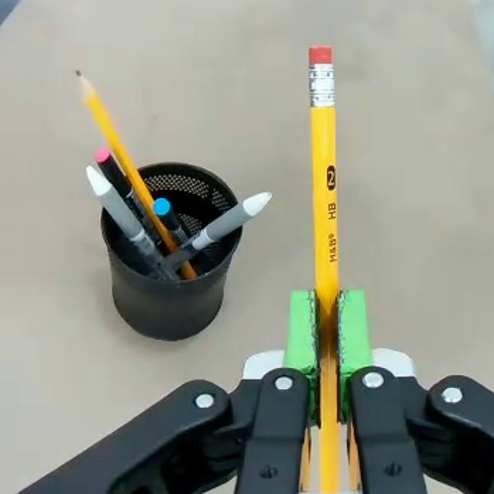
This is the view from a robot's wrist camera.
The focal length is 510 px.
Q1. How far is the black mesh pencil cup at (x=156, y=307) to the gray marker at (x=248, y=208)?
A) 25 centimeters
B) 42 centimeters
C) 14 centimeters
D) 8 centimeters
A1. D)

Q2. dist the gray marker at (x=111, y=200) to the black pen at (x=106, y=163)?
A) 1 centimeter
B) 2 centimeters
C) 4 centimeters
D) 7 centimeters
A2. B)

